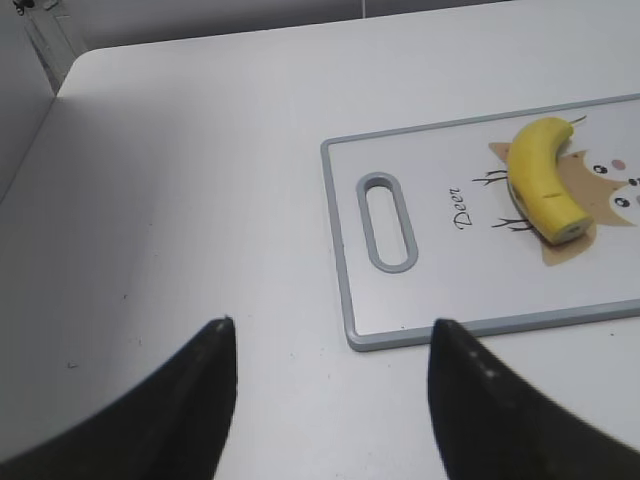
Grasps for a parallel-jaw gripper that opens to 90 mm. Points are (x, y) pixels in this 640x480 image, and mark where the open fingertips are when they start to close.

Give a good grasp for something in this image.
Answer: [[487, 177], [572, 188]]

